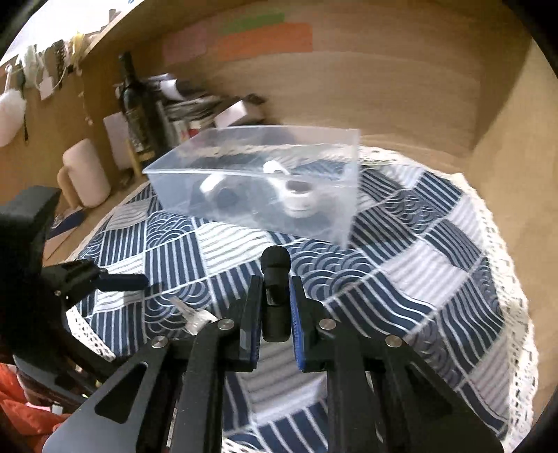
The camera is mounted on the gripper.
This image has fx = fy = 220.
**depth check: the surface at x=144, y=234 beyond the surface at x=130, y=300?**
yes

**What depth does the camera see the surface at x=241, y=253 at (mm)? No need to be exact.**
215 mm

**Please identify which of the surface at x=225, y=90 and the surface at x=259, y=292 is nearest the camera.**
the surface at x=259, y=292

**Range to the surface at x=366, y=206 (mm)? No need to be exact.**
250 mm

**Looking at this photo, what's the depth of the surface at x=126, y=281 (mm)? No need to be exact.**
168 mm

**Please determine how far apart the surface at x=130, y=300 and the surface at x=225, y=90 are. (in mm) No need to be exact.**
441 mm

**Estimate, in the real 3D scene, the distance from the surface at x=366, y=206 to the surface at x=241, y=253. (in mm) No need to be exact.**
160 mm

